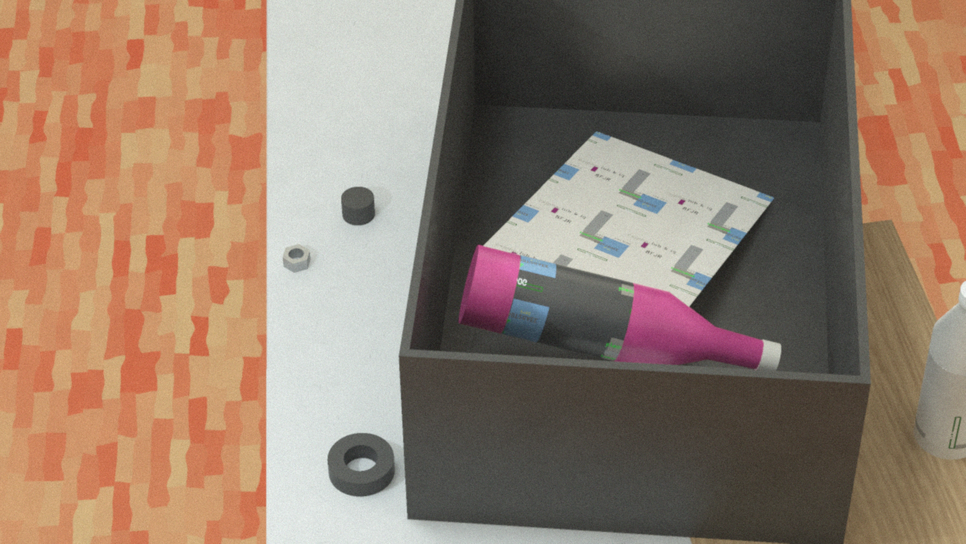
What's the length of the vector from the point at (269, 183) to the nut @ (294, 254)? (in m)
Approximately 0.12m.
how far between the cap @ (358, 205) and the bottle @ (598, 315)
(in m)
Approximately 0.38m.
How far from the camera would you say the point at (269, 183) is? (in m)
Approximately 2.34m.
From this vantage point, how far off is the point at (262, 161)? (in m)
Approximately 3.53m.
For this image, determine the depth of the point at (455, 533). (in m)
Approximately 2.00m.
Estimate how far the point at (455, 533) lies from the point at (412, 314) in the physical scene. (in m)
Approximately 0.23m.
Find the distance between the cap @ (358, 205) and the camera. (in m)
Approximately 2.28m.
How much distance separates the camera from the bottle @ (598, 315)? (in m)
Approximately 2.01m.
